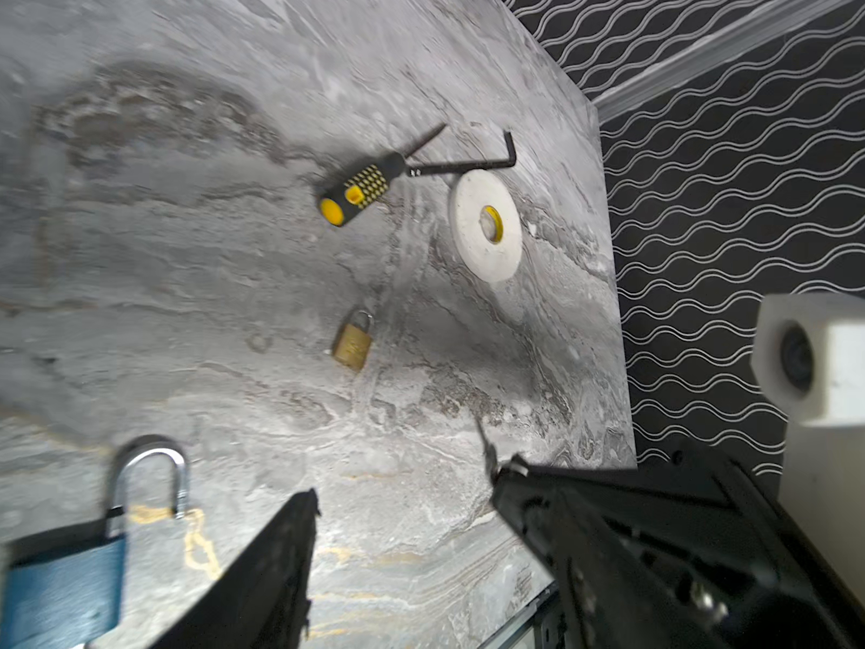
toward the brass padlock at column 353, row 343, the camera-relative depth direction for the blue padlock at column 61, row 600: farther
the depth move for the black-and-yellow screwdriver handle at column 350, row 197 to reach the blue padlock at column 61, row 600, relative to the camera, is closer
If the blue padlock at column 61, row 600 were picked up and set down at the brass padlock at column 353, row 343, it would have traveled across the image to the right.
The horizontal direction the black-and-yellow screwdriver handle at column 350, row 197 must move in the image to reach the blue padlock at column 61, row 600 is left.
